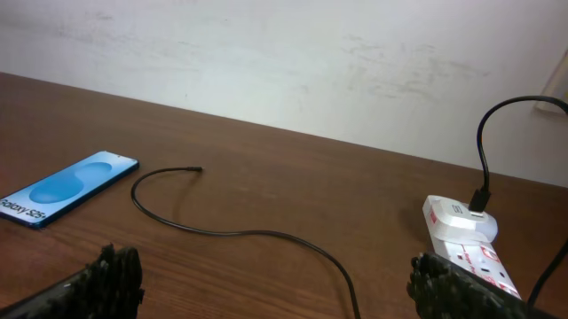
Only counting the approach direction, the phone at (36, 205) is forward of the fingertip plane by 20.5 cm.
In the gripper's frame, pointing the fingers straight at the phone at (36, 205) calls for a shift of 28.6 cm to the left and 11.6 cm down.
